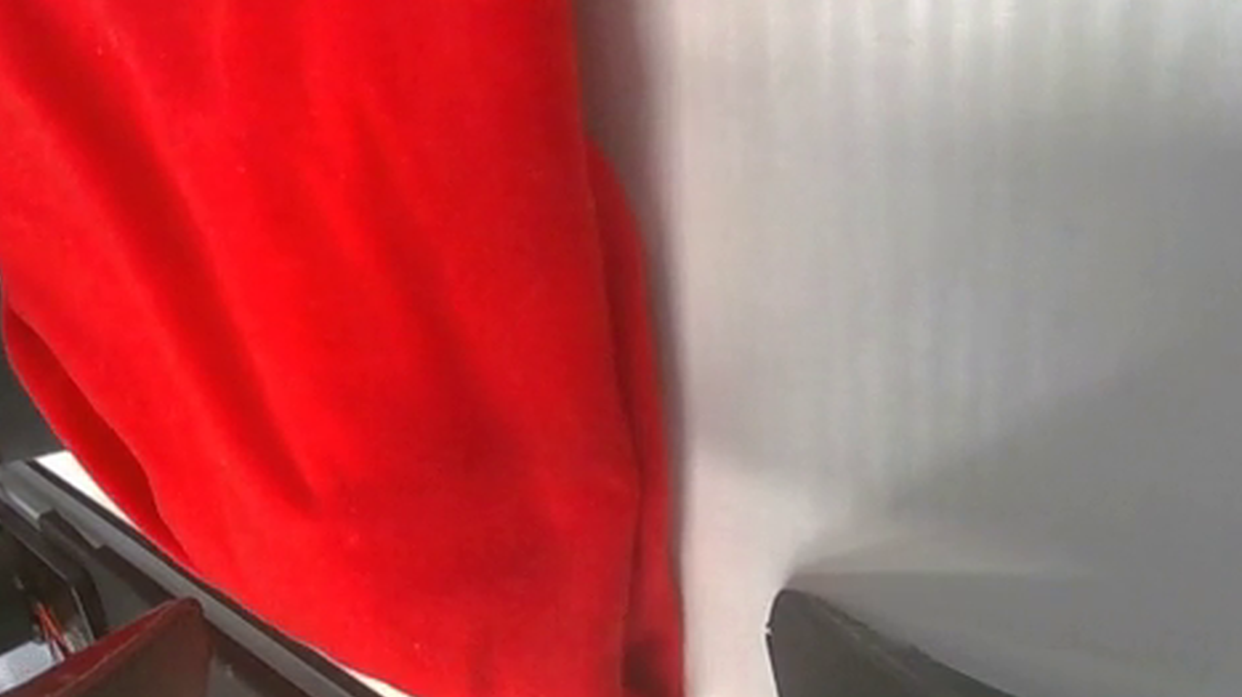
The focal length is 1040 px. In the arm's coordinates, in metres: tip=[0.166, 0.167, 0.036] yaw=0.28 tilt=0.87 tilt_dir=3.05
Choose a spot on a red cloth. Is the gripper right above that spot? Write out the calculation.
Red cloth: pixel (246, 94)
Spot straight below the gripper: (570, 569)
Gap right in the image: about -0.060 m
Gap up in the image: about 0.060 m
Image right, in the arm's axes = (cos(yaw), sin(yaw)) = (cos(0.28), sin(0.28)) = (0.961, 0.276)
Image up, in the arm's axes = (-sin(yaw), cos(yaw)) = (-0.276, 0.961)
Move = gap right * image right + gap up * image up = -0.060 * (0.961, 0.276) + 0.060 * (-0.276, 0.961) = (-0.074, 0.041) m
Goal = tip + move = (0.166, 0.167) + (-0.074, 0.041) = (0.092, 0.208) m
Length of the move = sqrt((-0.074)^2 + 0.041^2) = 0.085 m
Lined up (within 0.02 m)? 0.085 >= 0.02, so no
